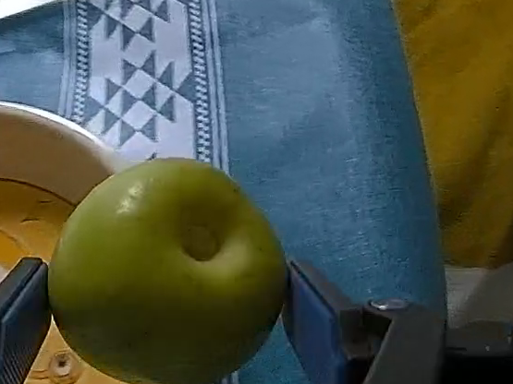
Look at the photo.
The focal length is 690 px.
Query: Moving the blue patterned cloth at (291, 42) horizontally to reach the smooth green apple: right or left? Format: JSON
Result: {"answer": "left"}
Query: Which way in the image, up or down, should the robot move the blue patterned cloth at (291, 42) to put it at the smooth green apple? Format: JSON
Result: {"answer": "down"}
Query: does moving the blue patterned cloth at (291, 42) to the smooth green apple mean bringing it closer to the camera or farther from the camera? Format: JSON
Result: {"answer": "closer"}
